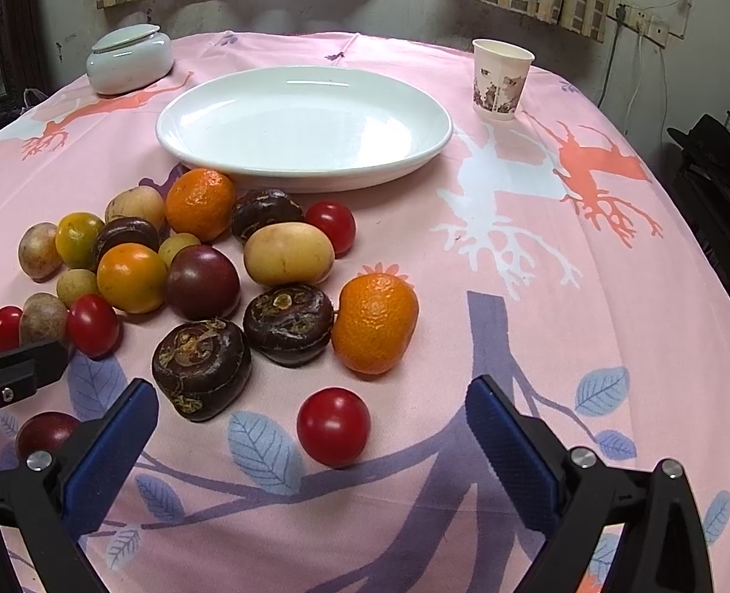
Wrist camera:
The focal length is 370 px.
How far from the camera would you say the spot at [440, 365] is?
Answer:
Roughly 0.183 metres.
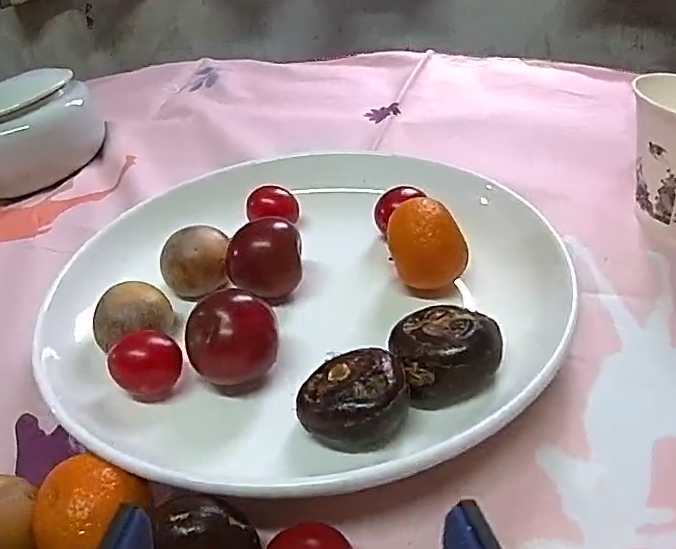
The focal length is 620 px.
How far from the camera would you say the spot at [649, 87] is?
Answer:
Roughly 0.327 metres.
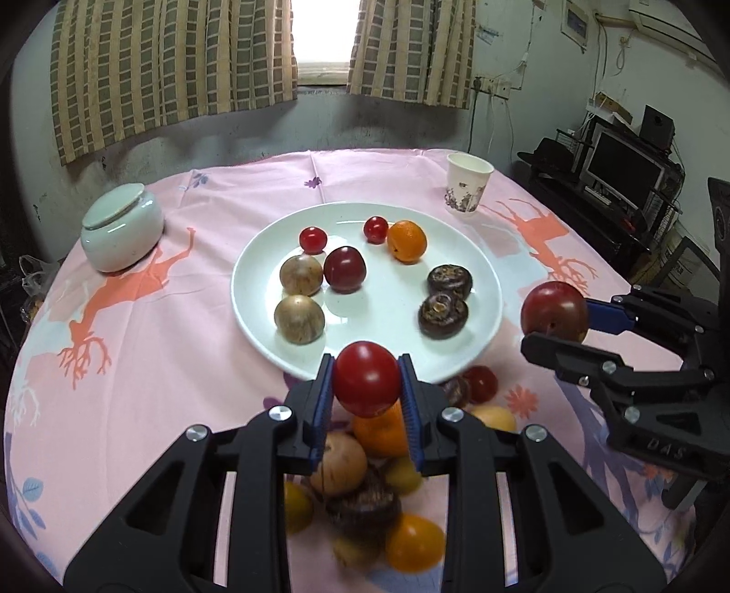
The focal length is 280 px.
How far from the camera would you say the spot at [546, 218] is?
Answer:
Roughly 0.412 metres.
